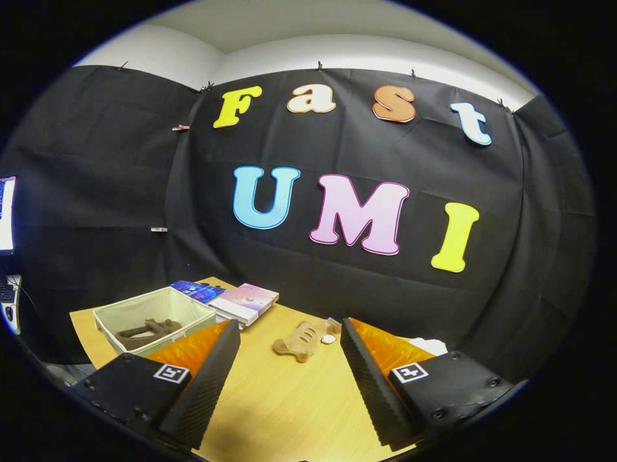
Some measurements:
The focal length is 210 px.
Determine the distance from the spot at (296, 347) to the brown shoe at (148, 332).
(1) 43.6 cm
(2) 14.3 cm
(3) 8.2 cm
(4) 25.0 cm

1

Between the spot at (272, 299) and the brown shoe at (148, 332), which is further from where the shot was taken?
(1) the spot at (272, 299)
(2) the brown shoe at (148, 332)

1

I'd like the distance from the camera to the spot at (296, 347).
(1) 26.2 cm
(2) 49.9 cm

2

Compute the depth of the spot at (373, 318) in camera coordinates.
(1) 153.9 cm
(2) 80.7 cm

2

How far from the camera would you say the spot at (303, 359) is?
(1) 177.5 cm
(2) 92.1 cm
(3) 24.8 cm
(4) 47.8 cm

4

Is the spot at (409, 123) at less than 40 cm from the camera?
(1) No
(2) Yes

1

